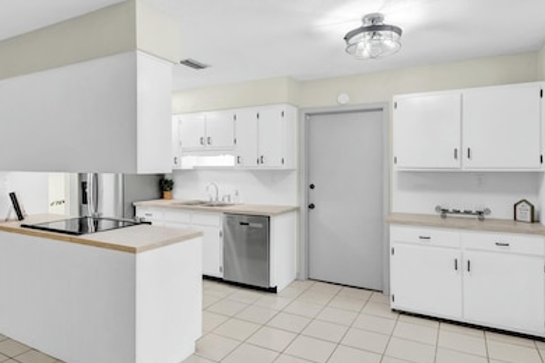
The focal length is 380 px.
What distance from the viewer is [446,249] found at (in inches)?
133

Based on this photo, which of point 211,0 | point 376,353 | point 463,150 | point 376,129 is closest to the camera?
point 211,0

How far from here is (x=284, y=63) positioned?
3841mm

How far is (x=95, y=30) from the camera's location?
8.21 feet

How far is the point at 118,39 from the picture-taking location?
2.41 m

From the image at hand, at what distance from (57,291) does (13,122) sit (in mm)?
1458

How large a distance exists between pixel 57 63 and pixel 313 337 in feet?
9.55

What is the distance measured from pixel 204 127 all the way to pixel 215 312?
91.2 inches

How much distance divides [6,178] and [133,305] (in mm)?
2213

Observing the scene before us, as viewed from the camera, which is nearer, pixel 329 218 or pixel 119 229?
pixel 119 229

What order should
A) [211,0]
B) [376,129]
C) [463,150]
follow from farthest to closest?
[376,129], [463,150], [211,0]

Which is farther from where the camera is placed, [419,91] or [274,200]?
[274,200]

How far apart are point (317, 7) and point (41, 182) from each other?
10.2 ft

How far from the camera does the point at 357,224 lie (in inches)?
173

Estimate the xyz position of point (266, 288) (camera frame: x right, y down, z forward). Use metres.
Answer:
(-0.08, 1.18, 4.18)

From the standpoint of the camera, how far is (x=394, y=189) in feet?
13.6

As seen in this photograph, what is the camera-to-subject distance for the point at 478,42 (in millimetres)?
3256

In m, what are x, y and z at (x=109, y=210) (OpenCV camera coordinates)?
(-2.22, 0.38, 5.05)

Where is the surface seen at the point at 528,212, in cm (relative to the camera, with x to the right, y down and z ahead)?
(233, 28, 351)

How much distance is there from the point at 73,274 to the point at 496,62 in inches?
161

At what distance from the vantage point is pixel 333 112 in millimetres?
4501

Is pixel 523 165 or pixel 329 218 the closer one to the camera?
pixel 523 165

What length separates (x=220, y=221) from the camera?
4401 millimetres
